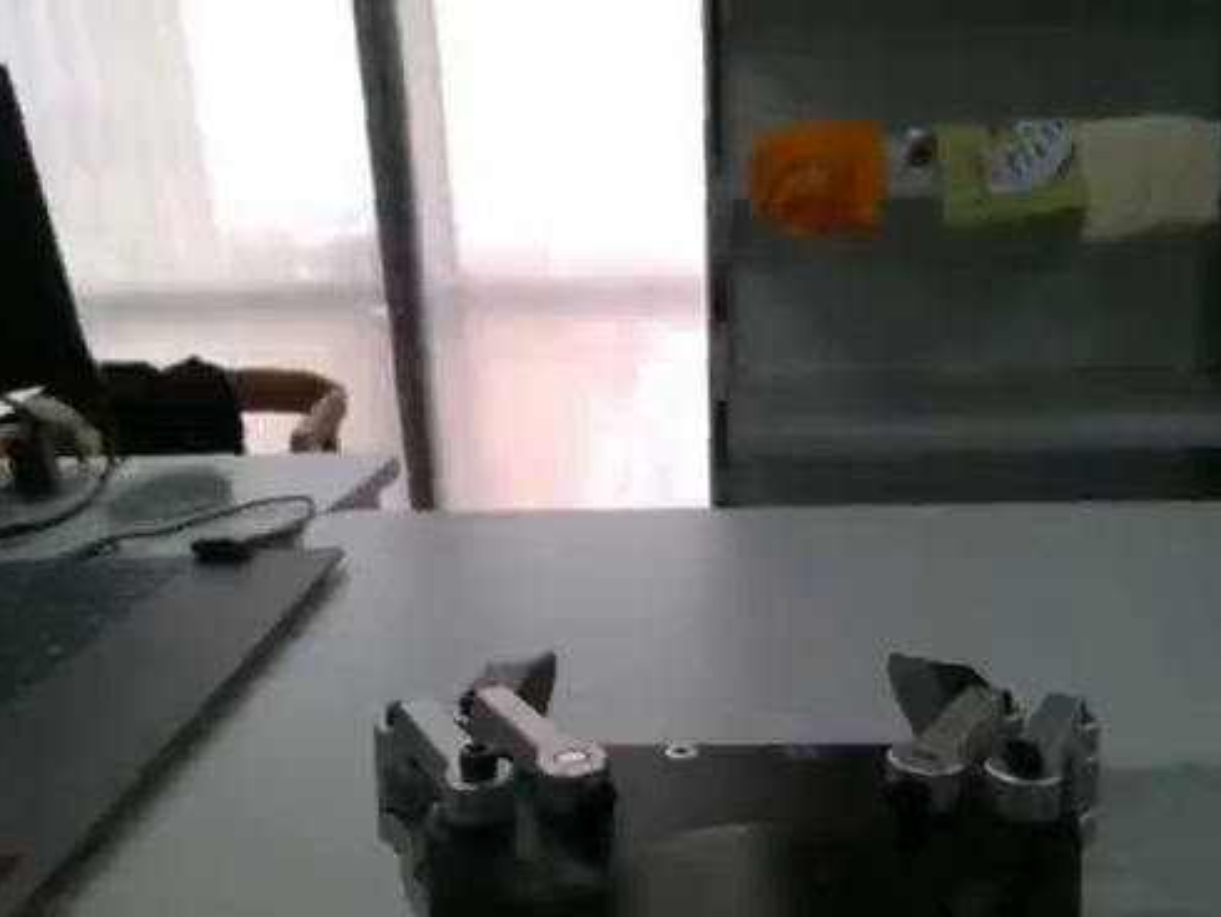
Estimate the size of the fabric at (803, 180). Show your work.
True size ≈ 18.4 cm
Edges: (751, 180), (885, 180)
Size in the image = 885 - 751 = 134 px
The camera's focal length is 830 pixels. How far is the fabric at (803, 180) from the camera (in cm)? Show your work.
Distance from the camera = focal length × true size / size in the image = 830 × 18.4 / 134 = 114.0 cm
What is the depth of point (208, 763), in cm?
37.3
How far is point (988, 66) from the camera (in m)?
1.44
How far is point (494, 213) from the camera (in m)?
1.73
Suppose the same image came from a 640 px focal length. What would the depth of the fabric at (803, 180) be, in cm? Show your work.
Distance from the camera = focal length × true size / size in the image = 640 × 18.4 / 134 = 87.9 cm
